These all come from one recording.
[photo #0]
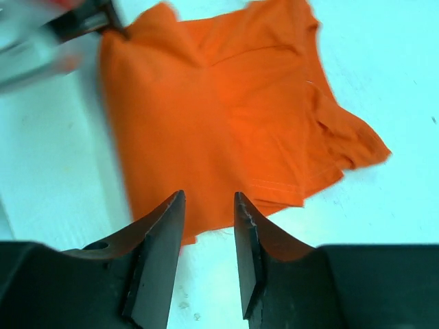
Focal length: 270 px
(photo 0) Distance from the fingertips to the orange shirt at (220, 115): 9.7 cm.
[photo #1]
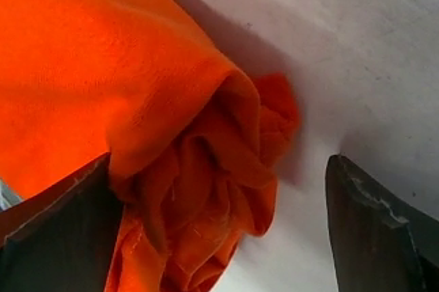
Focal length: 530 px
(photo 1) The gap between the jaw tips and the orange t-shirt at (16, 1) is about 7.0 cm.
